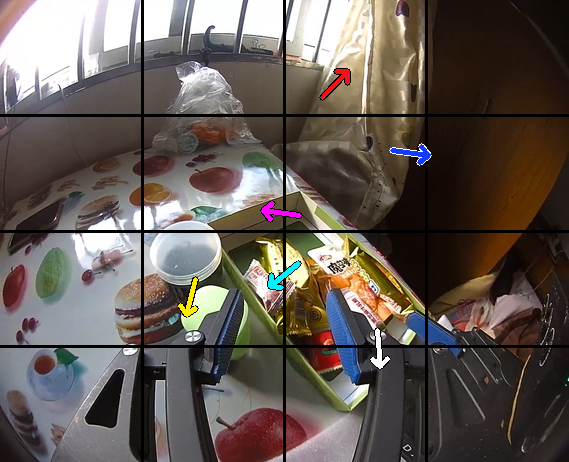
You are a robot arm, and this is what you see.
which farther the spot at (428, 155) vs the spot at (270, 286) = spot at (428, 155)
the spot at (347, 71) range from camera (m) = 0.522
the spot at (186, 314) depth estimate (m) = 0.143
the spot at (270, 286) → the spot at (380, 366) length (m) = 0.135
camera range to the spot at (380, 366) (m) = 0.060
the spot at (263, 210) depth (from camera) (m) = 0.292
